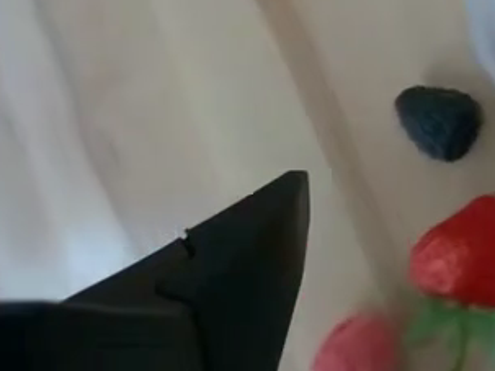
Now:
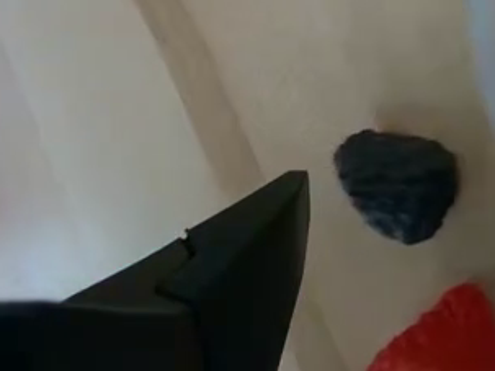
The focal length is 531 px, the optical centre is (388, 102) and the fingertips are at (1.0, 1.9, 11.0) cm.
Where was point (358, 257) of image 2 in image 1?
[411, 173]
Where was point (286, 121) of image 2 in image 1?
[361, 83]
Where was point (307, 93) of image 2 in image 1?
[376, 62]
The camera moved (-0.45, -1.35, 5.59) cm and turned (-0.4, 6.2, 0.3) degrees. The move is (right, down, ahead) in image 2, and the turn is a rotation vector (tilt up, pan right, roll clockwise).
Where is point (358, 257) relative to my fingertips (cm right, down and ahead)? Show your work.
Same point in image 1: (411, 173)
Lens distortion: small
Corrected for the turn = (411, 173) rotated by (0.4, -6.2, -0.3) degrees = (354, 169)
Parallax in y = 169 − 257 = -88 px
Pixels from centre = 169 − 102 = 67 px
Depth = (focal length × move down − pixels from centre × move ahead) / parallax = (531 × (-1.35) − 67 × 5.59) / (-88) = (-716.85 − 374.53) / (-88) = -1091.38 / (-88) = 12.4 cm
Right of the camera = (x − centre x) × depth / focal length = (358 − 388) × 12.4 / 531 = -0.7 cm
Down from the camera = (y − centre y) × depth / focal length = (257 − 102) × 12.4 / 531 = 3.6 cm
Offset = (right, down, depth) − fingertips = (-0.7, 3.6, 12.4) − (1.0, 1.9, 11.0) = (-1.7, 1.7, 1.4) cm
Between the fingers? no
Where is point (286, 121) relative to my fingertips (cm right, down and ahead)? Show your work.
Same point in image 1: (361, 83)
Lens distortion: small
Corrected for the turn = (361, 83) rotated by (0.4, -6.2, -0.3) degrees = (303, 79)
Parallax in y = 79 − 121 = -42 px
Pixels from centre = 79 − 102 = -23 px
Depth = (focal length × move down − pixels from centre × move ahead) / parallax = (531 × (-1.35) − (-23) × 5.59) / (-42) = (-716.85 − (-128.57)) / (-42) = -588.28 / (-42) = 14.0 cm
Right of the camera = (x − centre x) × depth / focal length = (286 − 388) × 14.0 / 531 = -2.7 cm
Down from the camera = (y − centre y) × depth / focal length = (121 − 102) × 14.0 / 531 = 0.5 cm
Offset = (right, down, depth) − fingertips = (-2.7, 0.5, 14.0) − (1.0, 1.9, 11.0) = (-3.7, -1.4, 3.0) cm
Between the fingers? no
